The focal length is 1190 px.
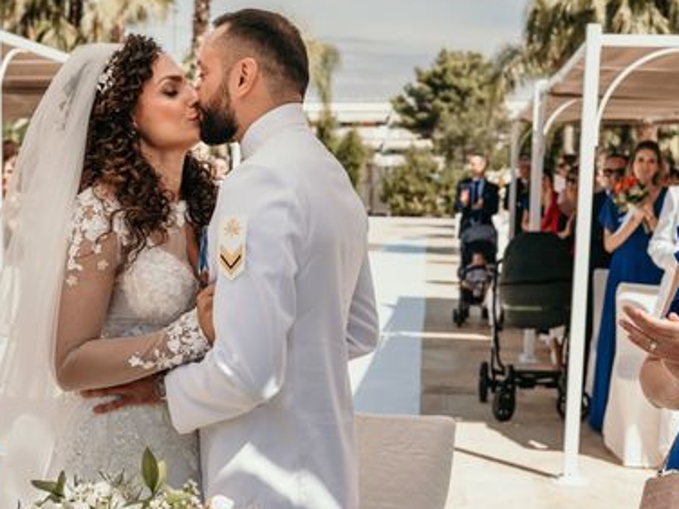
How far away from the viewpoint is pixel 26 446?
299 cm

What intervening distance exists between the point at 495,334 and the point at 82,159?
6.62 m

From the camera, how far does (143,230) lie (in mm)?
2749

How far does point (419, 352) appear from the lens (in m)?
12.4

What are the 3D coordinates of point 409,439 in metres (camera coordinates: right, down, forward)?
(0.22, 0.58, 3.73)

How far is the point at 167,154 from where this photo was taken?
9.61 ft

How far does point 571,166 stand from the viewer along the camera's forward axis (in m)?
12.7

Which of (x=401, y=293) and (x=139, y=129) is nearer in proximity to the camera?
(x=139, y=129)

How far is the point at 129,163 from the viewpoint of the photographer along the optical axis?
2.83 metres

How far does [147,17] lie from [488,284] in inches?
560

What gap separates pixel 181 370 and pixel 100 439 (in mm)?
427

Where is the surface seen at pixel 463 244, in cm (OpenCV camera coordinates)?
(149, -12, 1442)

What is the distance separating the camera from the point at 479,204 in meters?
15.2

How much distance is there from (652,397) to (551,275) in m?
5.67

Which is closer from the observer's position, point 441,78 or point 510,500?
point 510,500

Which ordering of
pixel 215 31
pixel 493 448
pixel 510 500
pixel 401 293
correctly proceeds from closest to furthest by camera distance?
1. pixel 215 31
2. pixel 510 500
3. pixel 493 448
4. pixel 401 293

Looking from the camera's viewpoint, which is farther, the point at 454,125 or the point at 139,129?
the point at 454,125

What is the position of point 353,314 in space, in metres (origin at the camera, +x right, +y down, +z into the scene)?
(0.03, 0.15, 2.99)

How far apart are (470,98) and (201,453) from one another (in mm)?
65084

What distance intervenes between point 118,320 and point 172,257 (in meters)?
0.19

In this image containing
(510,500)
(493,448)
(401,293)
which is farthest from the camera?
(401,293)

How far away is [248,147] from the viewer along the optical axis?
2.60 m

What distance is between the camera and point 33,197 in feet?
9.54
